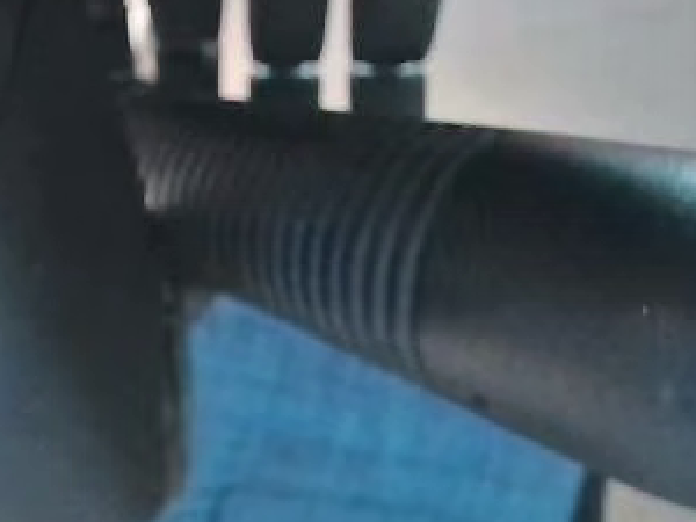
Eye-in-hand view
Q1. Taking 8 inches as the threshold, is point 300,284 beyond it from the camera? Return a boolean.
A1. False

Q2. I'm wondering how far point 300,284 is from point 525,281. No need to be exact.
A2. 1 inch

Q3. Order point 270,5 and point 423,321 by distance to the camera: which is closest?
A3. Point 423,321

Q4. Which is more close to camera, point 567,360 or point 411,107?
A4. Point 567,360

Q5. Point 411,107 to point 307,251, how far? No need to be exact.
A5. 2 inches

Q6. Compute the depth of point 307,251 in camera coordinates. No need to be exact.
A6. 3 inches

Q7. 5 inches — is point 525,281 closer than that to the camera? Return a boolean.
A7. True

